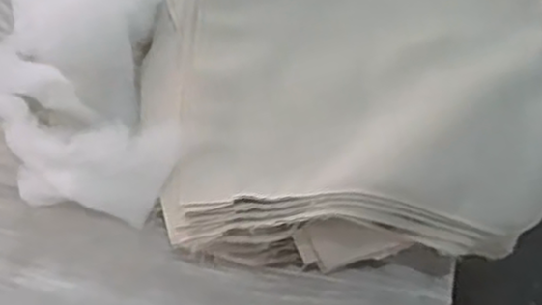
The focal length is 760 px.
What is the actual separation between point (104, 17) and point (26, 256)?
1.053 ft

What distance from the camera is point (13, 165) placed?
39.01 inches

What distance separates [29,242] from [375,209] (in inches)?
16.61

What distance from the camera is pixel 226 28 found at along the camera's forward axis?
937 millimetres

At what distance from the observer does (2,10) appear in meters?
1.12

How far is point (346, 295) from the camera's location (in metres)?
0.91

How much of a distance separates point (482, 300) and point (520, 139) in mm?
732

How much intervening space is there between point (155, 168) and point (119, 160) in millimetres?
42

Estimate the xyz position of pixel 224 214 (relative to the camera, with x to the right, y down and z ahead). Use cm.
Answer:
(-5.1, 6.8, 83.7)

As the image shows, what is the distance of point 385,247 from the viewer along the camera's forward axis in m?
0.88

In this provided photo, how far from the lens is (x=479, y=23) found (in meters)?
0.99

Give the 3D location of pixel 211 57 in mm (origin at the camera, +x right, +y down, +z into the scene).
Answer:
(-74, -117, 928)

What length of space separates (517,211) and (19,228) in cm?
59.5

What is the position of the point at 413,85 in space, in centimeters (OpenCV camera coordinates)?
(18.1, -8.6, 97.7)

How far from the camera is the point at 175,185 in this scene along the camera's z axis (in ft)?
2.94

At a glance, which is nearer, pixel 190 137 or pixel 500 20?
pixel 190 137

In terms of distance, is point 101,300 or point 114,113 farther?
point 114,113

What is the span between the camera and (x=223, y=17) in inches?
37.30

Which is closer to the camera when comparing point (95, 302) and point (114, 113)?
point (95, 302)

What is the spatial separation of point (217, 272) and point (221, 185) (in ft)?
0.43

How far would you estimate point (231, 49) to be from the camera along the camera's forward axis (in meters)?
0.93
